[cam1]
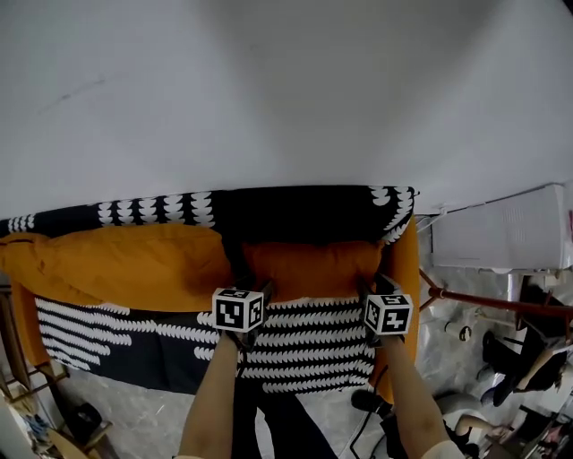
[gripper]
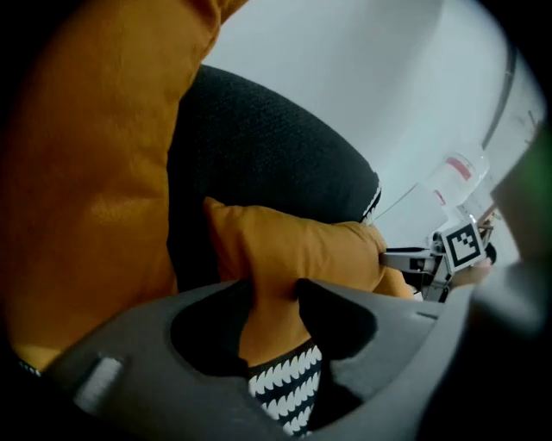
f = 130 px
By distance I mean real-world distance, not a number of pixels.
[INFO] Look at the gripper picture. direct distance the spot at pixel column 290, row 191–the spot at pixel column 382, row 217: 85 centimeters.
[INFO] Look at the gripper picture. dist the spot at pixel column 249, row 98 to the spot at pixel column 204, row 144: 6 centimeters.
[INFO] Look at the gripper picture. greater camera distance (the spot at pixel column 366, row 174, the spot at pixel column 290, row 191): The spot at pixel column 366, row 174.
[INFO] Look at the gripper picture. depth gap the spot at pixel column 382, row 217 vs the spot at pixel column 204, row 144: 60 centimeters.
